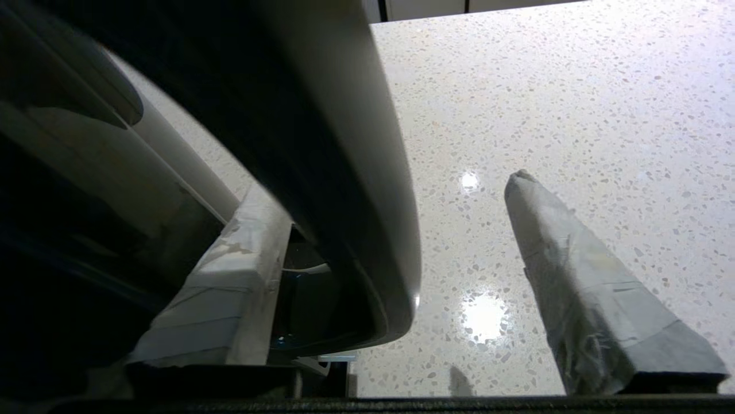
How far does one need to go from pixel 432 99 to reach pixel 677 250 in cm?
19.8

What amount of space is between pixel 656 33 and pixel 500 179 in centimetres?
20.4

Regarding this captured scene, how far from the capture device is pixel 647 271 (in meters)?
0.209

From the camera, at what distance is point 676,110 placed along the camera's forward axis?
0.864 ft

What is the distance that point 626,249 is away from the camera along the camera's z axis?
8.55 inches

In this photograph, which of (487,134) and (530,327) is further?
(487,134)

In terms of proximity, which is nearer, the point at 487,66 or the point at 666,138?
the point at 666,138

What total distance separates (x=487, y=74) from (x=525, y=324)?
212 mm

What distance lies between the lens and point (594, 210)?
9.20 inches

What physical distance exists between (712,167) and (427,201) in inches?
7.25

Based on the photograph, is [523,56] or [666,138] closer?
[666,138]

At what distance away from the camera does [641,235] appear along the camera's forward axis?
8.66 inches

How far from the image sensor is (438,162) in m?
0.274

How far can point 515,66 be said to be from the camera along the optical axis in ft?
1.036

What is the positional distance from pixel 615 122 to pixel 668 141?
0.115 feet

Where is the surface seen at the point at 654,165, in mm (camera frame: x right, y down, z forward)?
(190, -29, 243)

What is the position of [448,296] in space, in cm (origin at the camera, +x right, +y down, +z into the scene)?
(4.7, 5.2, 21.8)

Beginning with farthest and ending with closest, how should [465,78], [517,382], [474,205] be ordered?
[465,78] → [474,205] → [517,382]

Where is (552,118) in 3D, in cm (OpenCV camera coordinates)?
(13.9, -6.8, 27.9)

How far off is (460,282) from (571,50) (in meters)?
0.236

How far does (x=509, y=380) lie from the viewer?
0.190 m

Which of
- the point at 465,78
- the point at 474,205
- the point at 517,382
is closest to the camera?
the point at 517,382

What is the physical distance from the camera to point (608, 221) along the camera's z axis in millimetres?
228
